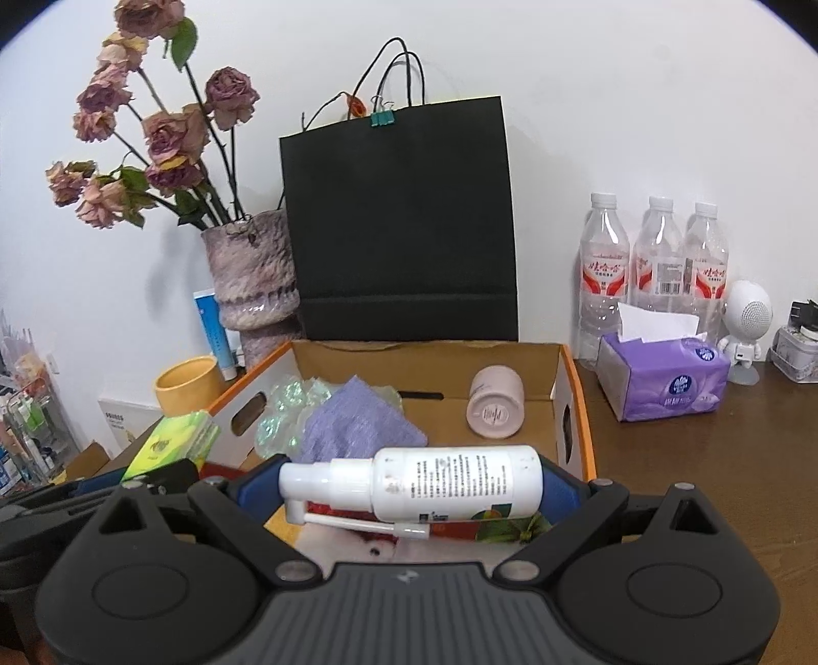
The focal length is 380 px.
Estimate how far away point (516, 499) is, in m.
0.116
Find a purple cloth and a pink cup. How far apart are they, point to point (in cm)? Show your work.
Purple cloth: pixel (358, 426), depth ≈ 33.2 cm
Pink cup: pixel (497, 409), depth ≈ 35.0 cm
Difference across the image ≈ 12.8 cm
Depth difference = 35.0 − 33.2 = 1.8 cm
Straight-line distance = √(difference across the image² + depth difference²) = √(12.8² + 1.8²) = 12.9 cm
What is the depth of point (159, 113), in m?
0.281
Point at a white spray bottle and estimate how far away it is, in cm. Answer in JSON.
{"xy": [433, 480], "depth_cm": 11.7}
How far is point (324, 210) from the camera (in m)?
0.390
